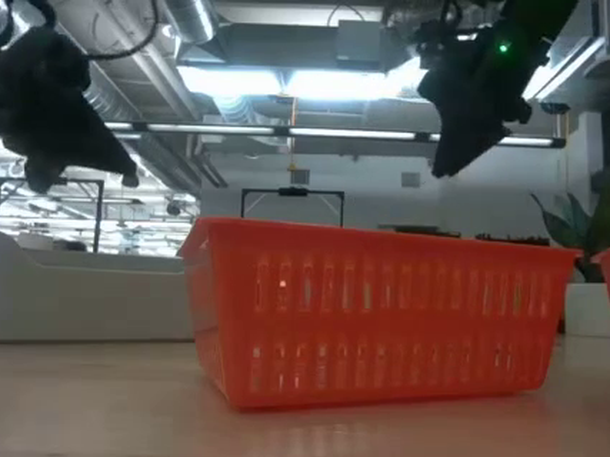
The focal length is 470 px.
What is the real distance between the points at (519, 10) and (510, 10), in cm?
0.9
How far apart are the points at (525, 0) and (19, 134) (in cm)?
45.8
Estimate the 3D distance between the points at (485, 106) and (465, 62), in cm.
8.4
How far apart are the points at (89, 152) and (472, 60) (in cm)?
35.8
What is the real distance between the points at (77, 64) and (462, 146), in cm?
37.7
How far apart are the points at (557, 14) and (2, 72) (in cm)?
43.9
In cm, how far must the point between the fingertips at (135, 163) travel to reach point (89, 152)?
4.0
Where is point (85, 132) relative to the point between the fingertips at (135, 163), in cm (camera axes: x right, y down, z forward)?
-3.3, -2.3, -2.6
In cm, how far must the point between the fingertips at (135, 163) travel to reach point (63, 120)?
6.6
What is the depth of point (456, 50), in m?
0.44
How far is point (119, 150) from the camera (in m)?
0.43
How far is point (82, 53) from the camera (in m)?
0.44
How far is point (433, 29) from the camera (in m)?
0.44
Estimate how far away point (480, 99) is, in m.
0.38
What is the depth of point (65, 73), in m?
0.44
